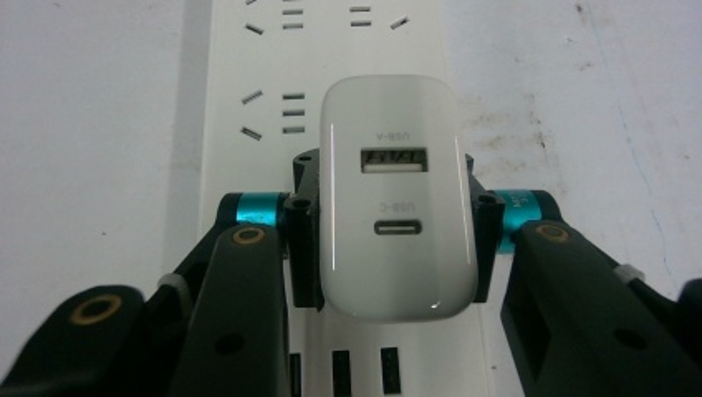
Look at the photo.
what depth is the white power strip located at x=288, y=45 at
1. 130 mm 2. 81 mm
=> 1
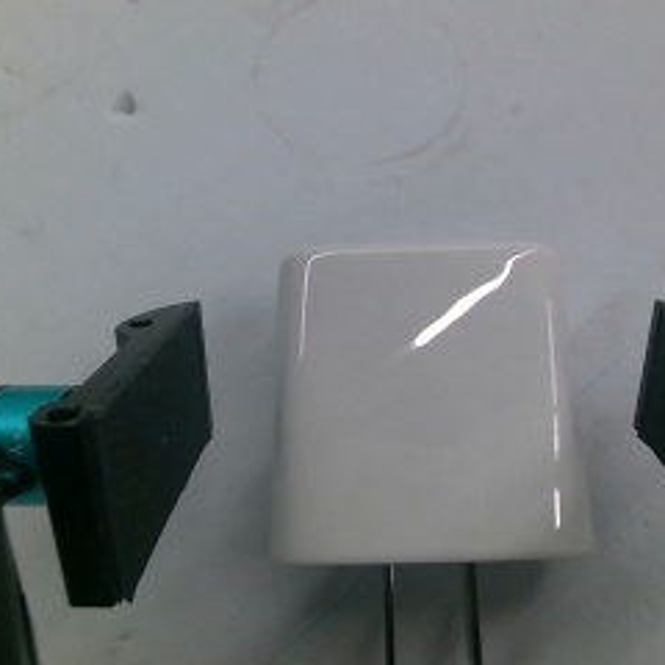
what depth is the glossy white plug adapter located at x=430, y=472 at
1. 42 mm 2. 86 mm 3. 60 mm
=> 2
